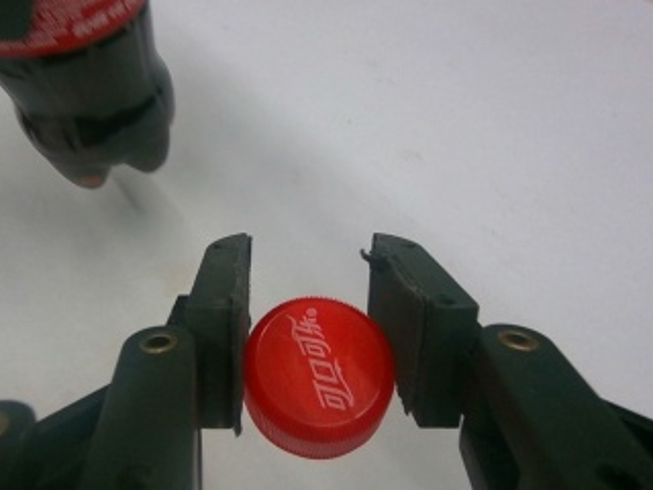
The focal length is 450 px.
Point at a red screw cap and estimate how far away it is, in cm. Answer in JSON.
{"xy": [319, 372], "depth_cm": 6.9}
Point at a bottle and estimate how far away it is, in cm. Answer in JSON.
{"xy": [84, 84], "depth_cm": 13.7}
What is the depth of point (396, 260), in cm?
8.4
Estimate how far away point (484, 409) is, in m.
0.065
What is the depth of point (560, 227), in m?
0.215
